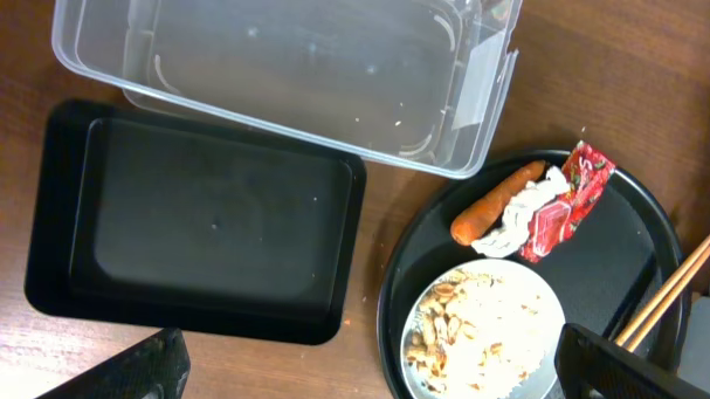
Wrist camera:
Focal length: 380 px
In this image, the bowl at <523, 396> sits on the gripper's right.
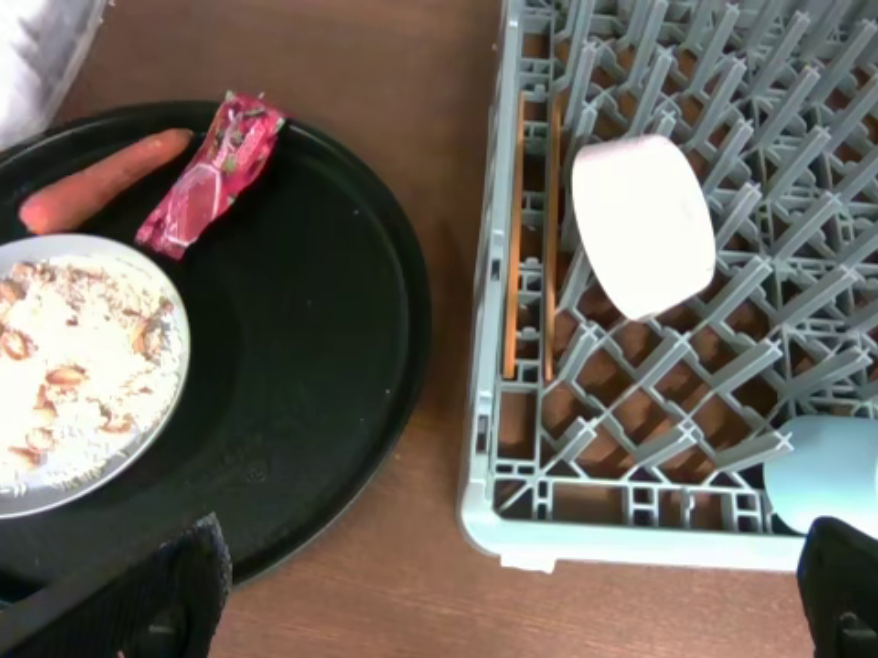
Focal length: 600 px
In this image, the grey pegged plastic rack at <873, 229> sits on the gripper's right.
